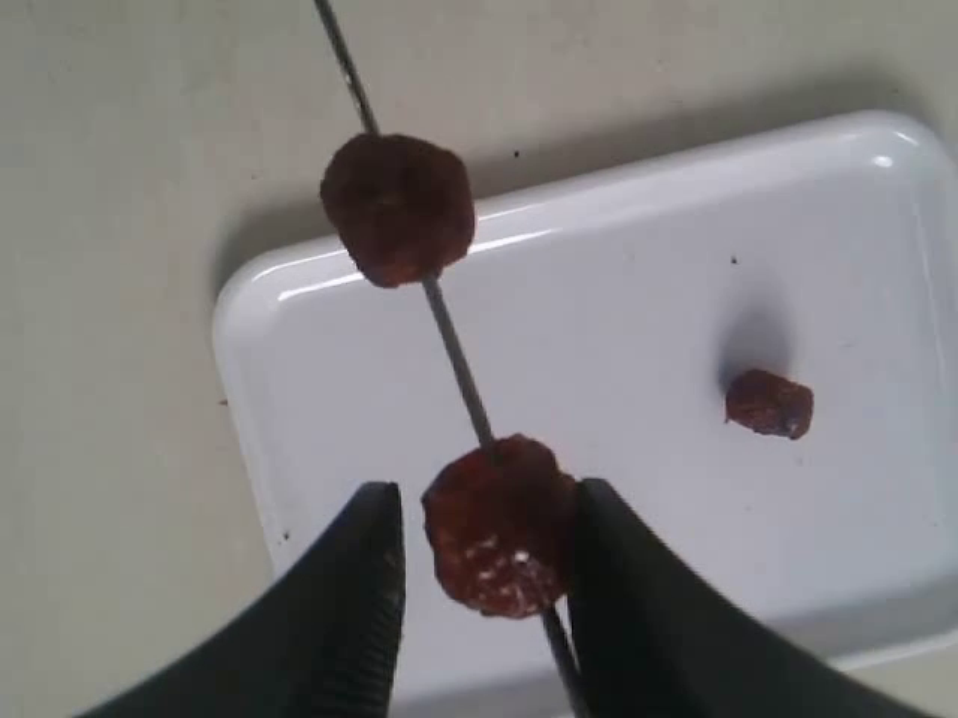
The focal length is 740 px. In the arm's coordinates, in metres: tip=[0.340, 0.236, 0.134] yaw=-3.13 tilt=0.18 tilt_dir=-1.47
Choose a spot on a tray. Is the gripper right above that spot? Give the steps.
Tray: pixel (609, 295)
Going straight down, the gripper lands at: (485, 537)
Gap right in the image: about 0.045 m
Gap up in the image: about 0.021 m
Image right, in the arm's axes = (cos(yaw), sin(yaw)) = (cos(-3.13), sin(-3.13)) = (-1.000, -0.012)
Image up, in the arm's axes = (-sin(yaw), cos(yaw)) = (0.012, -1.000)
Move = gap right * image right + gap up * image up = 0.045 * (-1.000, -0.012) + 0.021 * (0.012, -1.000) = (-0.045, -0.022) m
Goal = tip + move = (0.340, 0.236) + (-0.045, -0.022) = (0.295, 0.214) m
Length of the move = sqrt((-0.045)^2 + (-0.022)^2) = 0.050 m
Lined up (within 0.02 m)? 0.050 >= 0.02, so no
